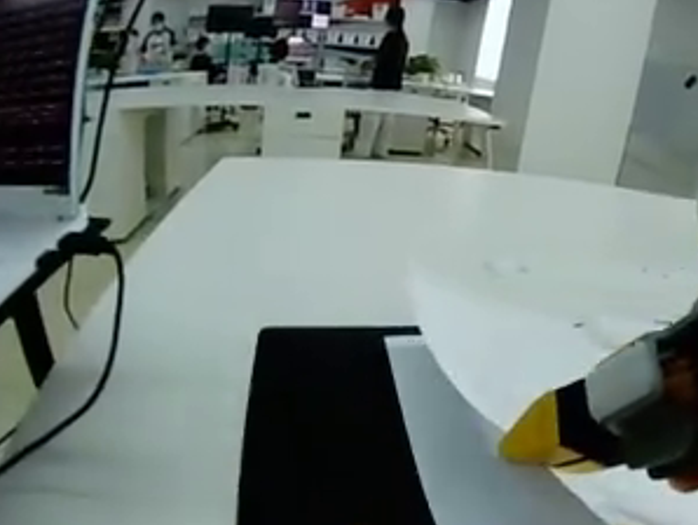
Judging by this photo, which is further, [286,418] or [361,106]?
[361,106]

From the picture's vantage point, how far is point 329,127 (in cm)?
234.2

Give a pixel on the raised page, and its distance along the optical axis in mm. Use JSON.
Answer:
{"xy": [523, 326], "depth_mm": 438}

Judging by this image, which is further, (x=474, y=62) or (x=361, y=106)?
(x=474, y=62)

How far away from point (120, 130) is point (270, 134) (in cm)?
80.8

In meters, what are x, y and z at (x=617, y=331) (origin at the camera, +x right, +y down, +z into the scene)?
(0.260, 0.066, 0.426)

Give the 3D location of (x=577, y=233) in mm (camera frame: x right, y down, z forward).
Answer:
(368, -53, 742)

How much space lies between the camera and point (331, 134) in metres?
2.353

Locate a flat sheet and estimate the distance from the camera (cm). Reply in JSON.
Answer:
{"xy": [486, 523], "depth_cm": 23.9}

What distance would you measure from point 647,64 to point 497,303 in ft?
12.594

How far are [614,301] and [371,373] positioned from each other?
32.3 centimetres

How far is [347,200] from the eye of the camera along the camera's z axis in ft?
2.662

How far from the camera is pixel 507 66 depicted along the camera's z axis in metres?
2.936

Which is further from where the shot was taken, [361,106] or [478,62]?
[478,62]

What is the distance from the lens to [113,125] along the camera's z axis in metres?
2.250

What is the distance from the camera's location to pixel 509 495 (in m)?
0.257

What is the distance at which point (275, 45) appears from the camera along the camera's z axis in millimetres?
4825

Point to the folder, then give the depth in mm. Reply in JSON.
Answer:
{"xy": [310, 453], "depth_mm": 298}

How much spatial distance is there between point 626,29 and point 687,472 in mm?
3138

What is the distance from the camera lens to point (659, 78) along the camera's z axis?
3.061 metres
